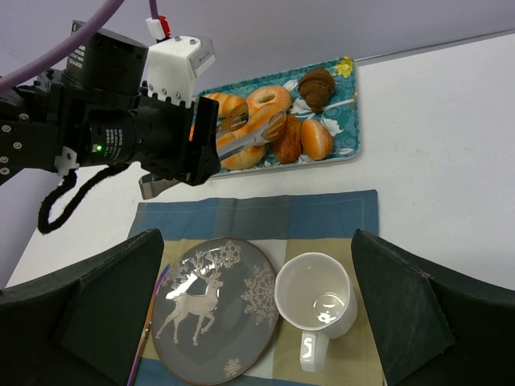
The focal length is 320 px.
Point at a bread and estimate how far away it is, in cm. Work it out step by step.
Location: (286, 146)
Edge pixels: (287, 117), (287, 163)
Apparent span = 163 - 117 = 46 px
True span ~ 8.8 cm
Distance = focal length * true span / apparent span = 320 * 8.8 / 46 = 61.2 cm
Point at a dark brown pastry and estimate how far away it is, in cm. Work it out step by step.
Location: (317, 84)
Edge pixels: (305, 101), (331, 75)
Apparent span = sqrt((331 - 305)**2 + (101 - 75)**2) = 37 px
True span ~ 6.7 cm
Distance = focal length * true span / apparent span = 320 * 6.7 / 37 = 57.9 cm
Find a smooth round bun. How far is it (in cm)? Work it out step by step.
Location: (269, 94)
Edge pixels: (247, 102), (291, 96)
Apparent span = sqrt((291 - 247)**2 + (102 - 96)**2) = 44 px
True span ~ 9.1 cm
Distance = focal length * true span / apparent span = 320 * 9.1 / 44 = 66.2 cm
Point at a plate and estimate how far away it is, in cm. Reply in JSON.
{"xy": [215, 315], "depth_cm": 47.1}
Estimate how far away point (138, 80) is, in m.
0.264
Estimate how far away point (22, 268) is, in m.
0.709
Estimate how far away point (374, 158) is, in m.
0.521
